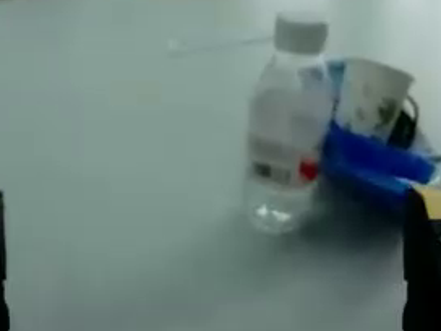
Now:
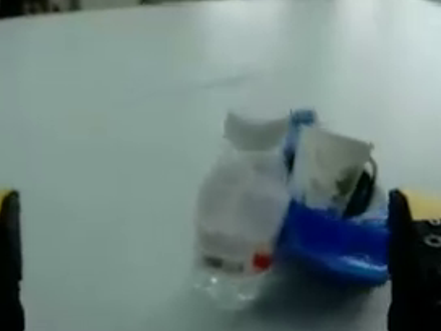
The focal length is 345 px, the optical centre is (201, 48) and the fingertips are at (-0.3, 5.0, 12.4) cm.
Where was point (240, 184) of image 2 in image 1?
[288, 93]
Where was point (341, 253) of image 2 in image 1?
[385, 174]
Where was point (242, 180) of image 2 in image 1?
[290, 89]
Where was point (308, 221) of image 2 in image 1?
[353, 143]
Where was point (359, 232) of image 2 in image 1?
[402, 158]
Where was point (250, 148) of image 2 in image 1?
[297, 51]
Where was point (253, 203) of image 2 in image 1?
[300, 113]
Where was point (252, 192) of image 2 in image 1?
[299, 101]
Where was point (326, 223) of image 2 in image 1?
[370, 147]
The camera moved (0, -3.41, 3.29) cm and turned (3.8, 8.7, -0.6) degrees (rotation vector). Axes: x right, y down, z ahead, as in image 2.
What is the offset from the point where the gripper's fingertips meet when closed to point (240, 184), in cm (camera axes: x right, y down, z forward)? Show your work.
Same point in image 1: (288, 93)
Lens distortion: too large to triangulate
Depth by eye ≈ 16.8 cm
Right of the camera ≈ 2.0 cm
Down from the camera ≈ 7.0 cm
Offset = (right, down, depth) - fingertips = (2.0, 7.0, 16.8) - (-0.3, 5.0, 12.4) = (2.3, 2.0, 4.4) cm
Between the fingers? no
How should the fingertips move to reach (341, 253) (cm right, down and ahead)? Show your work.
Same point in image 1: (385, 174)
Lens distortion: too large to triangulate
Depth by eye ≈ 20.1 cm
Right of the camera ≈ 10.1 cm
Down from the camera ≈ 14.8 cm
Offset = (right, down, depth) - fingertips = (10.1, 14.8, 20.1) - (-0.3, 5.0, 12.4) = (10.4, 9.8, 7.7) cm
Between the fingers? no
